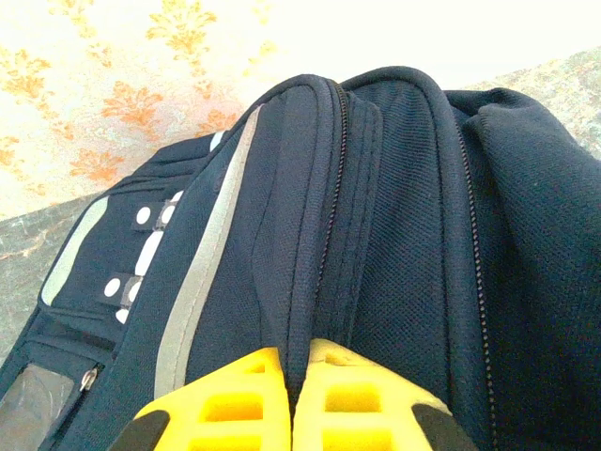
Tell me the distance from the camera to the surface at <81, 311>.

approx. 10.8 in

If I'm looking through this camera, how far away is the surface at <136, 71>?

approx. 13.1 in

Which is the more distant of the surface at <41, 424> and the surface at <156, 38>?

the surface at <156, 38>

